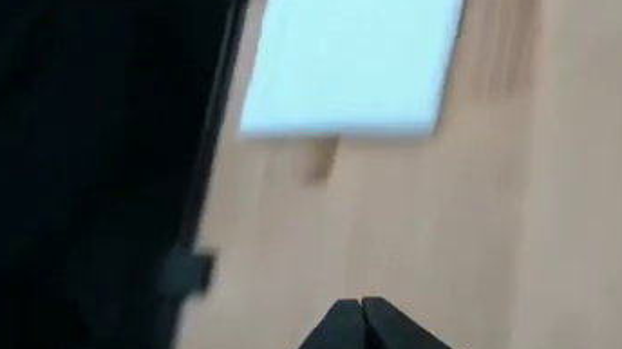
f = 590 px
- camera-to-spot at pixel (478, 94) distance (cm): 25
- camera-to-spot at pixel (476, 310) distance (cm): 22
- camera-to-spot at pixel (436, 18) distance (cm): 27
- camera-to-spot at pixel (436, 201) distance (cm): 24
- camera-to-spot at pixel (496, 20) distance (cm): 25
